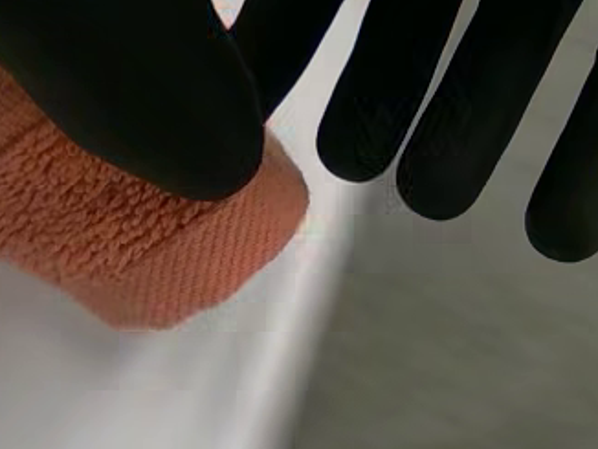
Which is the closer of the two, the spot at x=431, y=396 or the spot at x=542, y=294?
spot at x=542, y=294

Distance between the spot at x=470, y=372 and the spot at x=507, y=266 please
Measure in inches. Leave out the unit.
7.0

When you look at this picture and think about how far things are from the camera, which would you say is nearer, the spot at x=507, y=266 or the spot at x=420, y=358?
spot at x=507, y=266

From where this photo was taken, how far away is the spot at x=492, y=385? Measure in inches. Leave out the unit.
34.6

